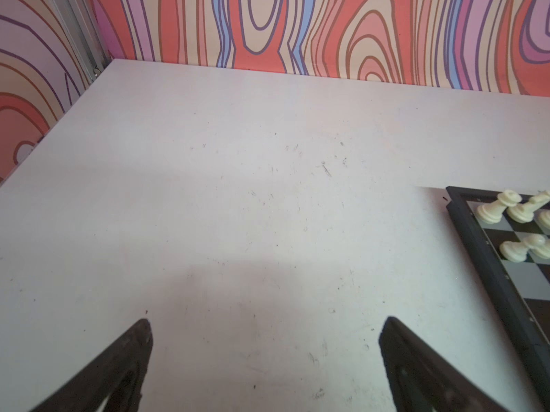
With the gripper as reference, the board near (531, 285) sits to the right.
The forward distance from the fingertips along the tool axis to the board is 6 cm.
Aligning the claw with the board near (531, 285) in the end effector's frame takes 19 cm right and 4 cm down.
